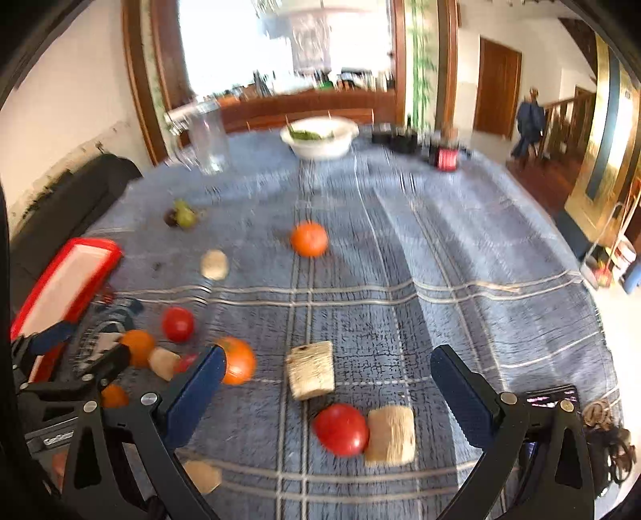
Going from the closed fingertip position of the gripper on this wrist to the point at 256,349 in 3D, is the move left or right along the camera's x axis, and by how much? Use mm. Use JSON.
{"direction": "left", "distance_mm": 58}

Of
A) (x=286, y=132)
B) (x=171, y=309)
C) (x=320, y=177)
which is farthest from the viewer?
(x=286, y=132)

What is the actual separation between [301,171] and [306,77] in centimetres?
107.0

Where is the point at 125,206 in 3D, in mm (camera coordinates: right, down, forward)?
(-461, -157, 404)

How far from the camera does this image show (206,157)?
43.2 centimetres

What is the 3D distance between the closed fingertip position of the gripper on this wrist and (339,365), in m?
0.05

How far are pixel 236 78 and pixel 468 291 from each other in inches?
60.10

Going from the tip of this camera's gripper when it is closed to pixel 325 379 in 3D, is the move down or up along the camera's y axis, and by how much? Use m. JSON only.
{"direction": "down", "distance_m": 0.027}

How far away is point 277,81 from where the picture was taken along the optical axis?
3.138 ft

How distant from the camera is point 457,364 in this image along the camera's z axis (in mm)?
85

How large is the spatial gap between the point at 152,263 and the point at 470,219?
0.43 meters

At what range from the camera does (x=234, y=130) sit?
1017mm

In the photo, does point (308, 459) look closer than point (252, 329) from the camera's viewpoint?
Yes

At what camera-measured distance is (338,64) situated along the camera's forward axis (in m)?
0.91

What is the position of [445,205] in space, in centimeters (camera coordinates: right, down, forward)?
(16.8, -9.9, 31.2)

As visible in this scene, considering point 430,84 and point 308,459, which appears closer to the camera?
point 308,459

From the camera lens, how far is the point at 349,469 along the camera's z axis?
118mm

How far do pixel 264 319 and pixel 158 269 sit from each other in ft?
0.57

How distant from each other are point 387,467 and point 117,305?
32.4cm

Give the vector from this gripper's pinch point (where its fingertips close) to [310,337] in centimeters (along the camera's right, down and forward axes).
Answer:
(-1.4, 1.3, 6.1)

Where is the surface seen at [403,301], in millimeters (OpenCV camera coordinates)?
(66, 23, 204)

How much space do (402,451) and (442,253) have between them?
202 mm

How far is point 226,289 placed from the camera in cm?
23.0

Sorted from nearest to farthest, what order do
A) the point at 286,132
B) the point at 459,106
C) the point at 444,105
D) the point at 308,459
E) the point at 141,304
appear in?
the point at 308,459, the point at 141,304, the point at 286,132, the point at 444,105, the point at 459,106

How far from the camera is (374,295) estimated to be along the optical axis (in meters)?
0.21

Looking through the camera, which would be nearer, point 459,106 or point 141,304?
point 141,304

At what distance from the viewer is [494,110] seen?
117.12 inches
